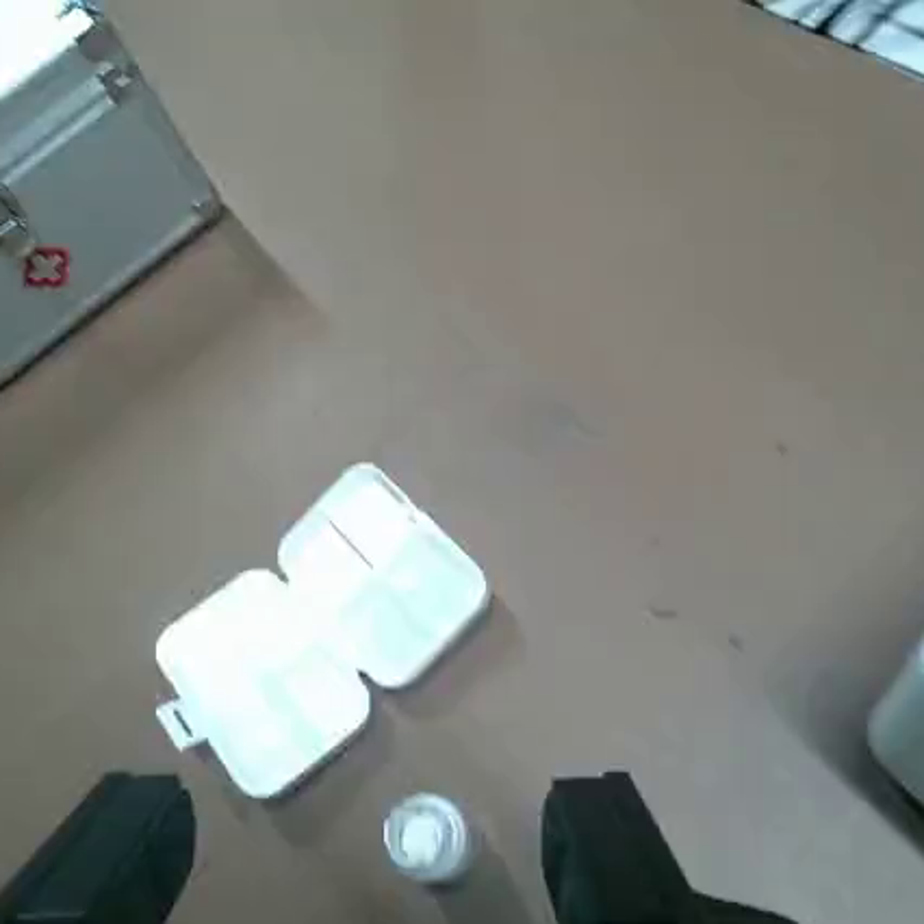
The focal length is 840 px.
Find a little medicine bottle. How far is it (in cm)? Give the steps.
Pixel: (424, 836)
Opposite edges: (429, 794), (429, 883)
Size in pixels = 883 - 794 = 89 px
Real size ~ 3.6 cm
Depth = focal length * real size / size in pixels = 840 * 3.6 / 89 = 34.0 cm
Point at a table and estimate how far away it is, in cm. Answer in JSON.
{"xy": [699, 326], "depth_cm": 46.0}
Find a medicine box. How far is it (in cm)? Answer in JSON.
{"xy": [319, 627], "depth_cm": 42.9}
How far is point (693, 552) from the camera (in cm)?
40.8
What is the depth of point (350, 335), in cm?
52.5
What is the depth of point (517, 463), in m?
0.455
